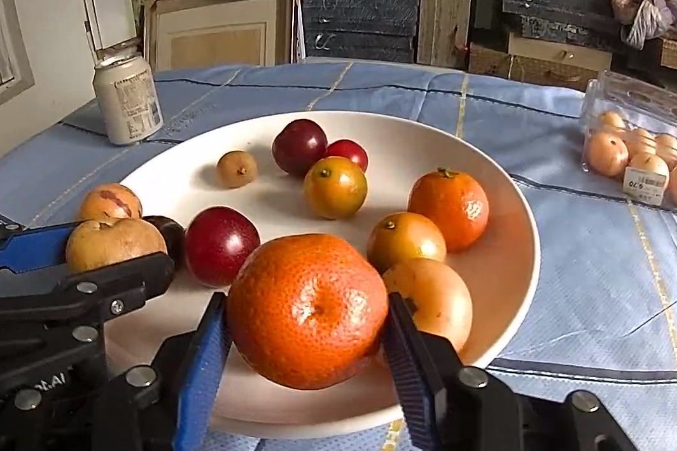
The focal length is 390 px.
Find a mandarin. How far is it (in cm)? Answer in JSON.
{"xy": [305, 305], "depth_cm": 10.0}
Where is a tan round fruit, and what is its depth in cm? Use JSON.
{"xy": [97, 244], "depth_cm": 14.3}
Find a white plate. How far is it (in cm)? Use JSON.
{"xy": [178, 184], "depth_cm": 28.2}
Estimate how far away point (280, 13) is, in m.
1.17
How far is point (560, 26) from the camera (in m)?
0.89
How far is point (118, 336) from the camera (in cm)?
16.6
